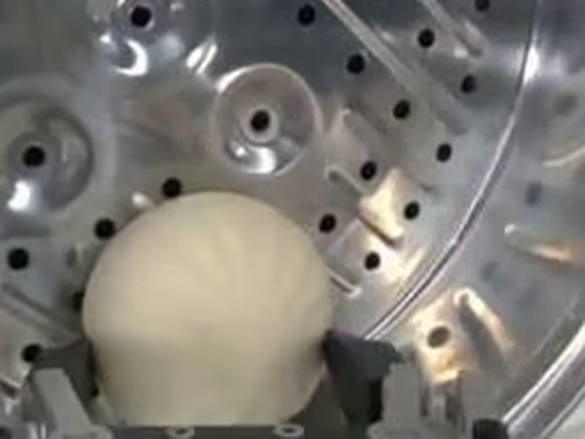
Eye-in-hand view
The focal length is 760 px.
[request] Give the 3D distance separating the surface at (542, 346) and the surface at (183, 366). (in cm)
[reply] roughly 11.0 cm
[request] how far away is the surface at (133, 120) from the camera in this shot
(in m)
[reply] roughly 0.225 m
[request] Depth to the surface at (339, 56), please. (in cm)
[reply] roughly 24.8 cm
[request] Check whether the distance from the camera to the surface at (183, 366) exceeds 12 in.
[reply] no
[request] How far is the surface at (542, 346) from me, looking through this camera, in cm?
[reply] roughly 24.4 cm
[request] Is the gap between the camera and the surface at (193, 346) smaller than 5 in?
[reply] no
